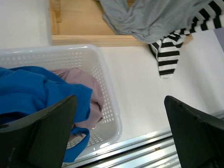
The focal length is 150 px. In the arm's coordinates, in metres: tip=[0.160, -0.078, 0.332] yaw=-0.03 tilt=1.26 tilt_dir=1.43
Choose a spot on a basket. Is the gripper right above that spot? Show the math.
Basket: pixel (109, 106)
Where the gripper would land: (88, 119)
Gap right in the picture ≈ 0.050 m
Gap up in the picture ≈ 0.034 m
Picture right, in the arm's axes = (cos(yaw), sin(yaw)) = (cos(-0.03), sin(-0.03)) = (1.000, -0.030)
Picture up, in the arm's axes = (-sin(yaw), cos(yaw)) = (0.030, 1.000)
Move = gap right × picture right + gap up × picture up = 0.050 × (1.000, -0.030) + 0.034 × (0.030, 1.000) = (0.051, 0.033) m
Target = tip + move = (0.160, -0.078) + (0.051, 0.033) = (0.211, -0.045) m
Length of the move = √(0.051² + 0.033²) = 0.061 m
Lined up (within 0.02 m)? 0.061 ≥ 0.02, so no
